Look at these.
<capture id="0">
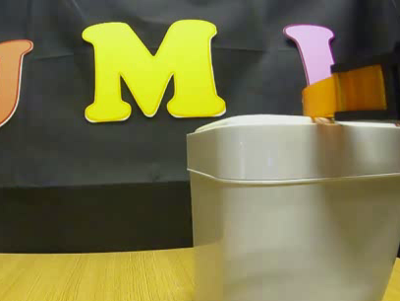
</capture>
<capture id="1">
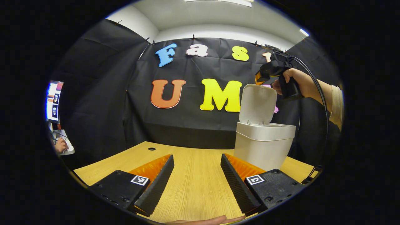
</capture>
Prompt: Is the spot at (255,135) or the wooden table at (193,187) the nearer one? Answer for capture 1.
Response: Comparing the spot at (255,135) with the wooden table at (193,187), the nearer to the camera is the spot at (255,135).

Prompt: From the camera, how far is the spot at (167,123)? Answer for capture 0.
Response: From the look of it, the spot at (167,123) is 0.704 metres from the camera.

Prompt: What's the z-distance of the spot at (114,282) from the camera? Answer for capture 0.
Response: The camera is separated from the spot at (114,282) by 0.460 metres.

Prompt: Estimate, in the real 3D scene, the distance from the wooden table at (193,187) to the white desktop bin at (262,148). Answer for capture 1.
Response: The segment joining the wooden table at (193,187) and the white desktop bin at (262,148) has a length of 0.269 metres.

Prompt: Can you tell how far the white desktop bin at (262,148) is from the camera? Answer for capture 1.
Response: The white desktop bin at (262,148) lies at roughly 0.212 metres from the camera.

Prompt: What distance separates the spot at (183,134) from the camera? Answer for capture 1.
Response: From where the picture was taken, the spot at (183,134) is about 0.706 metres away.

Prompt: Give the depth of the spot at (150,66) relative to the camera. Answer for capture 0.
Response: The photo places the spot at (150,66) at a depth of 0.725 metres.

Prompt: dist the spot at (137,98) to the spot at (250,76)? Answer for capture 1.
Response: The distance from the spot at (137,98) to the spot at (250,76) is 1.028 metres.

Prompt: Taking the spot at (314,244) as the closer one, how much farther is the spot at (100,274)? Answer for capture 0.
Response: Subtracting the depth of the spot at (314,244) from that of the spot at (100,274) gives 0.279 metres.

